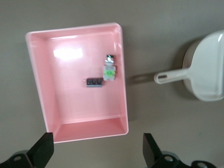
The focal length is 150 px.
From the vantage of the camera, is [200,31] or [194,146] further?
[194,146]

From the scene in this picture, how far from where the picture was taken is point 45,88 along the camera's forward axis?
44.7 cm

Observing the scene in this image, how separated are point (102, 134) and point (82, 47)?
0.282 meters

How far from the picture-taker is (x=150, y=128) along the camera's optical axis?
578 mm

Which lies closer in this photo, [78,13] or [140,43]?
[78,13]

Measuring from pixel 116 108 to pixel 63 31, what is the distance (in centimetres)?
30.8

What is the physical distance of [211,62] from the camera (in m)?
0.532

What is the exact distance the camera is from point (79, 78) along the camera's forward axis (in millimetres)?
511

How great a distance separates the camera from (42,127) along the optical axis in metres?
0.537

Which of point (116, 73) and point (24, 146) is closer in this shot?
point (116, 73)

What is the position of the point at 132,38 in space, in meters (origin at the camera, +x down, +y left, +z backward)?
(-0.149, -0.066, -0.499)

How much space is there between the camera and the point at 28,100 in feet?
1.676

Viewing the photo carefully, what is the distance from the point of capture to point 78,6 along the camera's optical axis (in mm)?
462

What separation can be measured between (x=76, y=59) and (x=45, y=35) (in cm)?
11.6

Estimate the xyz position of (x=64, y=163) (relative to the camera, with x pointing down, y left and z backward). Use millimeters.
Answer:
(306, 185, -578)

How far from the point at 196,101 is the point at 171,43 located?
0.234 m

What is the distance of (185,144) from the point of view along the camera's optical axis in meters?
0.608
